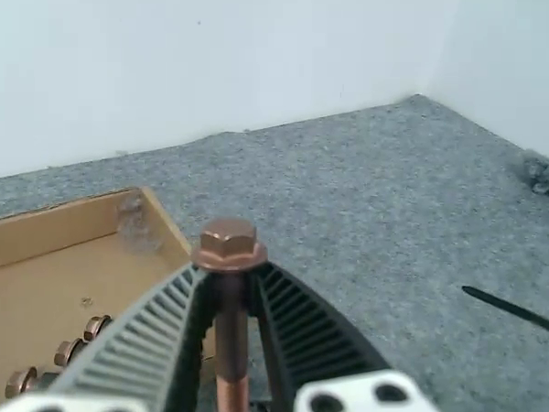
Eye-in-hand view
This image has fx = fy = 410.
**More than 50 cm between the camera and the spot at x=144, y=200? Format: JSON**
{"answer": false}

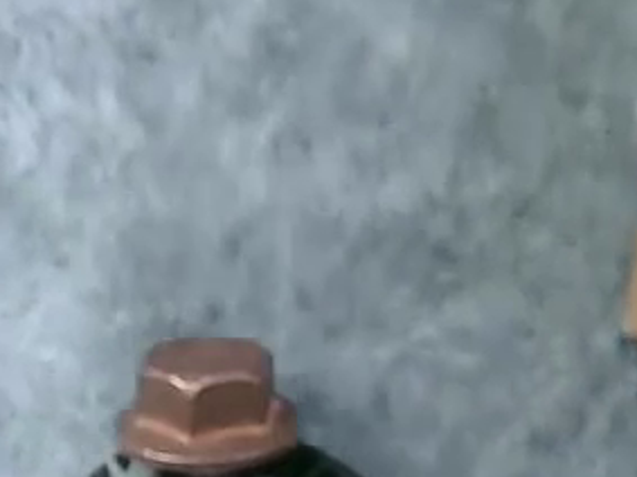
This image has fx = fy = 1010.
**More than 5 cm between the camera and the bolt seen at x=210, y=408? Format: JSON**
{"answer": true}

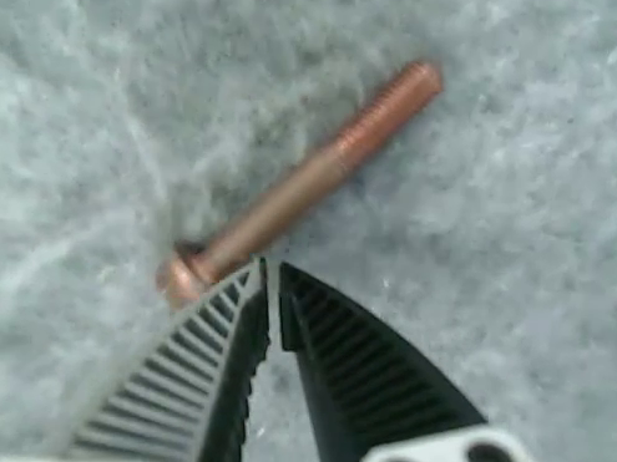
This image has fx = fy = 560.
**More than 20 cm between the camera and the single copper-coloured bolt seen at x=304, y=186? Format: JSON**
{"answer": false}

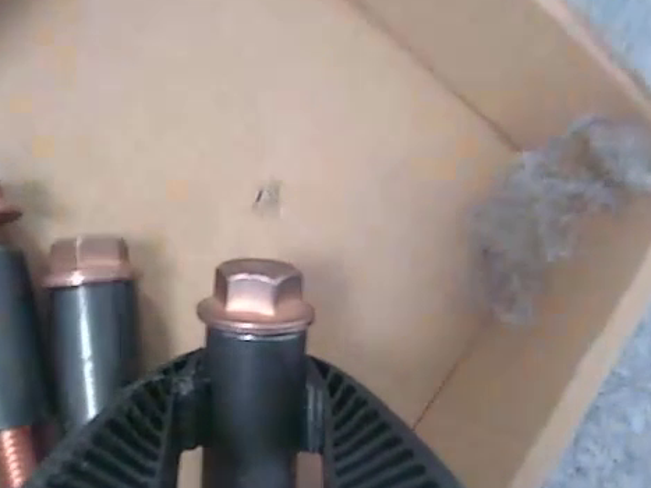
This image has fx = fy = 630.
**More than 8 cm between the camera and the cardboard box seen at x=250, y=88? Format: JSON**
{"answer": true}

